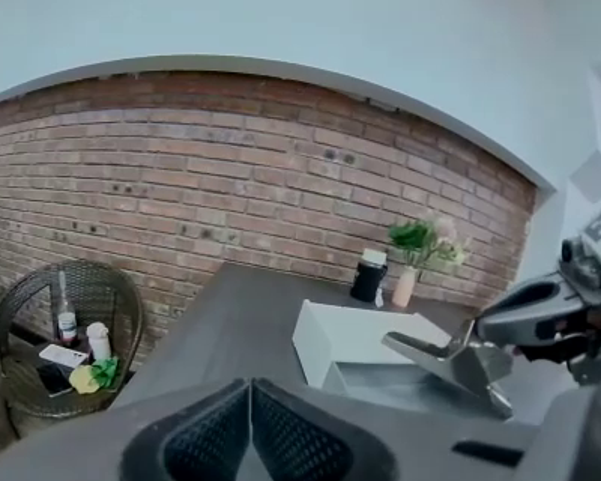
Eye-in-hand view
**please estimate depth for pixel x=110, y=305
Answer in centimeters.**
63.0 centimetres.

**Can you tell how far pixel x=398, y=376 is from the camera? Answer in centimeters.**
30.2 centimetres.

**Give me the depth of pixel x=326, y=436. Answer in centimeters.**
5.8 centimetres.

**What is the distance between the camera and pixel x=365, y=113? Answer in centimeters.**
79.7 centimetres.

